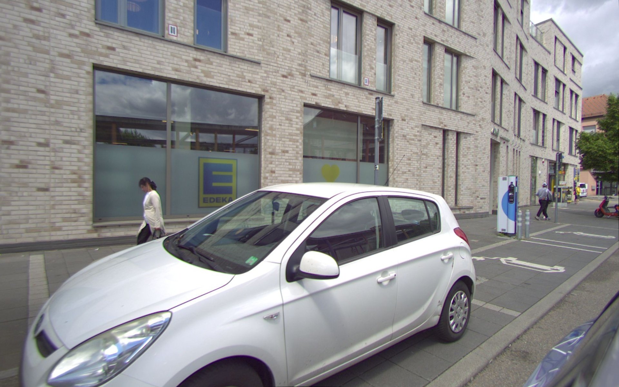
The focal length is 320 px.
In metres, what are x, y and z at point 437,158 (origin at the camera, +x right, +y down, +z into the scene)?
(5.41, -1.23, 13.15)

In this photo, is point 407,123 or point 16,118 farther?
point 407,123

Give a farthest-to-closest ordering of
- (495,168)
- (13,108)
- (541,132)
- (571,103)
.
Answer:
(571,103)
(541,132)
(495,168)
(13,108)

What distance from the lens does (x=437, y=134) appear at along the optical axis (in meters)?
13.1

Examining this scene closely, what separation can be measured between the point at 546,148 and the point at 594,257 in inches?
878

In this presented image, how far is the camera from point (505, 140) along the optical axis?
57.4 ft

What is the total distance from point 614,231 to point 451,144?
20.3 feet

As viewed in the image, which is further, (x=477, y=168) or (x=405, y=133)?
(x=477, y=168)

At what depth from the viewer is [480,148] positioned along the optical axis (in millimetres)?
14831

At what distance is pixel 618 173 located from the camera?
16725 mm

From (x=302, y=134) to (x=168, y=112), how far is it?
3.97 m

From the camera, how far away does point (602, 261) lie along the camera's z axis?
664 centimetres

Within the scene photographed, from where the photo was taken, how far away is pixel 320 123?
10.4 m

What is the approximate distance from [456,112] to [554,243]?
22.5 feet

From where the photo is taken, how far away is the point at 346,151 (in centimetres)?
1110

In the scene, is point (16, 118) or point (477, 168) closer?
point (16, 118)

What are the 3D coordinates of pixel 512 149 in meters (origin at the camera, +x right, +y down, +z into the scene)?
(12.19, -2.29, 18.81)

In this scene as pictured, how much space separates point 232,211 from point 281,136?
634cm

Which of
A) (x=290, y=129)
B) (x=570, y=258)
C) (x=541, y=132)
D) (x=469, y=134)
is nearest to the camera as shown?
(x=570, y=258)

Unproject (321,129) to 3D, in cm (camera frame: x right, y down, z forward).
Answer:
(54, -191, 1052)

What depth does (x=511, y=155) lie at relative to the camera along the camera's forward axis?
18.5m

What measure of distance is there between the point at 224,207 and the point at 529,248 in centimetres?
795

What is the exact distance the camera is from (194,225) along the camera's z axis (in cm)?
298
